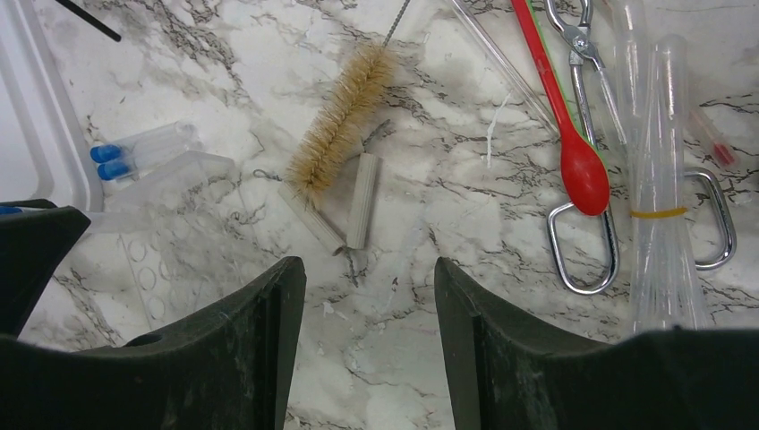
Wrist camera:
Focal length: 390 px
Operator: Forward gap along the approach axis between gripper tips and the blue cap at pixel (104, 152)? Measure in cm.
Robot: 13.1
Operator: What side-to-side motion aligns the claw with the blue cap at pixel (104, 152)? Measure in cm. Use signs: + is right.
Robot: -19.3
